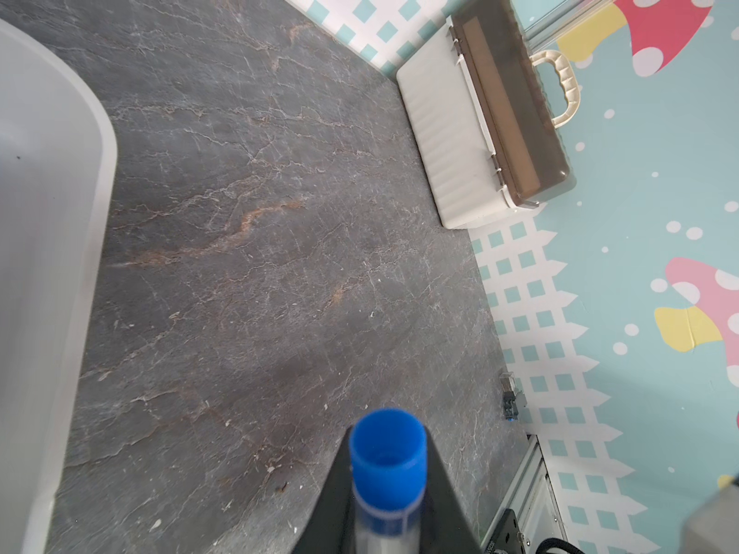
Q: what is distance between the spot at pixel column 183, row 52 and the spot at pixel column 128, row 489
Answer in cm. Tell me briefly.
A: Estimated: 31cm.
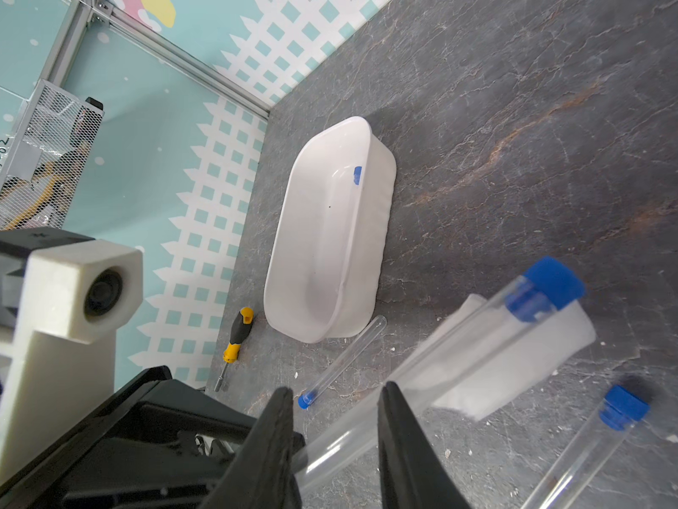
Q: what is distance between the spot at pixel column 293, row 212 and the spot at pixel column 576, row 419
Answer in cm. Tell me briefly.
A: Estimated: 35cm.
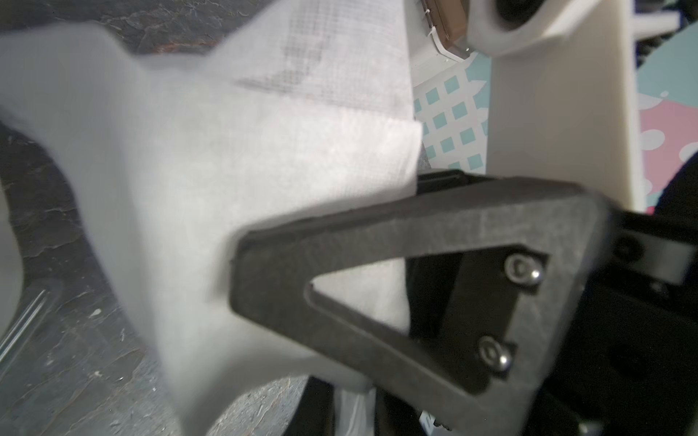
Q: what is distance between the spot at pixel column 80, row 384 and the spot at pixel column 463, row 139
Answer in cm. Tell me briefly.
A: Estimated: 67cm.
